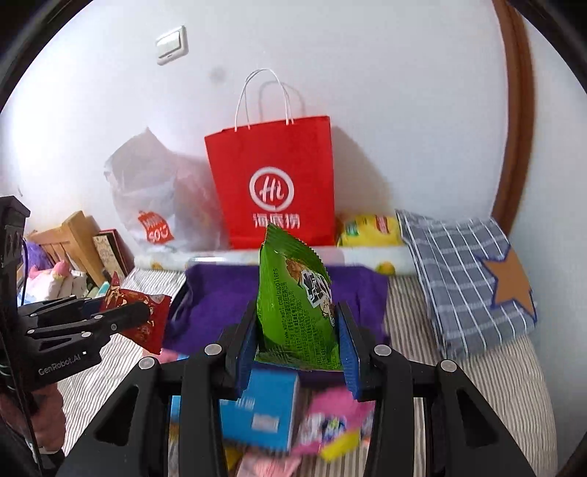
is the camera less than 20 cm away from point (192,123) no
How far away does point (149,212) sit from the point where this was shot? around 40.0 cm
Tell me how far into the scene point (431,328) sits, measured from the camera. around 30.0 cm
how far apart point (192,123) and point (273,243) around 48.9 cm
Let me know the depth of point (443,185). around 44.2 cm
